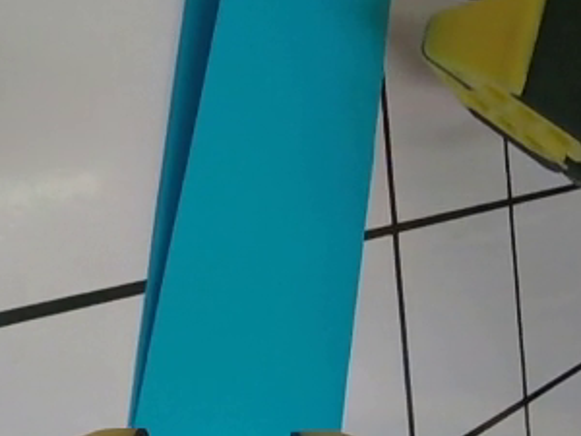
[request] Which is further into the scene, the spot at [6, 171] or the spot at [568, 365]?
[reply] spot at [568, 365]
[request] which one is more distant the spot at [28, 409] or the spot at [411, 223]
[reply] spot at [411, 223]
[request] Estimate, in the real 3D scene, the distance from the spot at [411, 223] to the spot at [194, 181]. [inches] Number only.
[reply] 4.8
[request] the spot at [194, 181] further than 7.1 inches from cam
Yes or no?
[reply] Yes
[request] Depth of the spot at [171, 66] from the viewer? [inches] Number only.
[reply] 9.1
